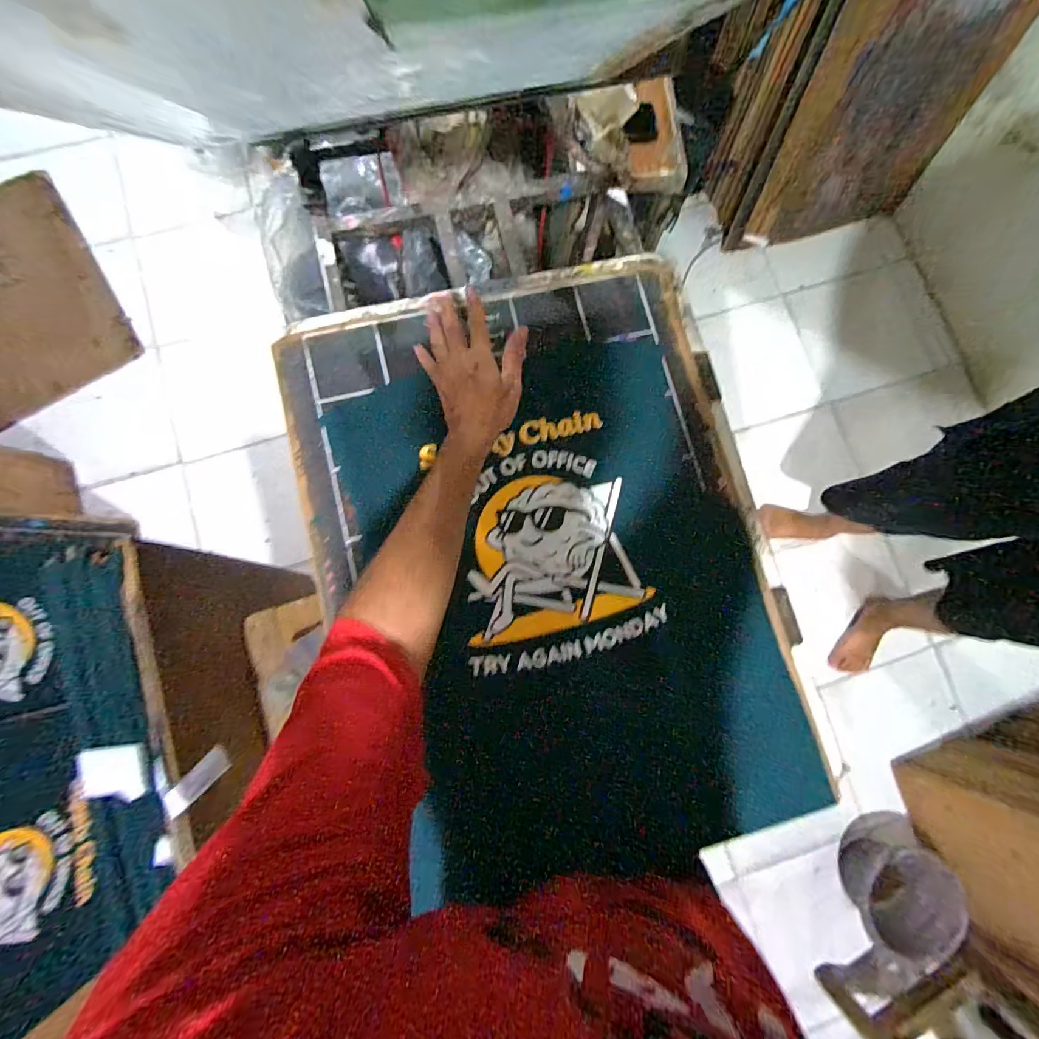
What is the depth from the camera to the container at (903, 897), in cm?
117.1
